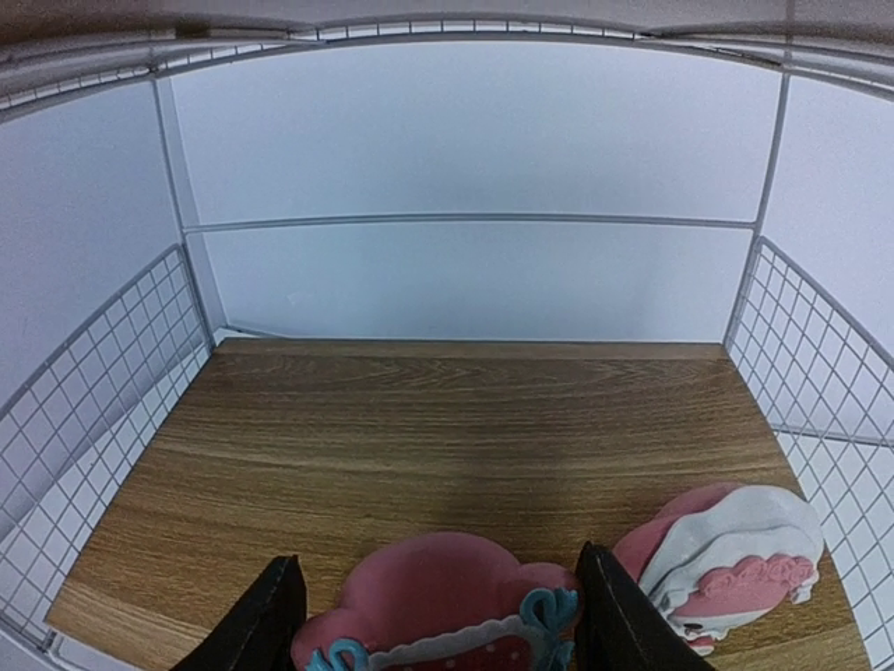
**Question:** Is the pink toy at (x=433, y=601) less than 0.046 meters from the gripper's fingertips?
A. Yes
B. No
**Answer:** A

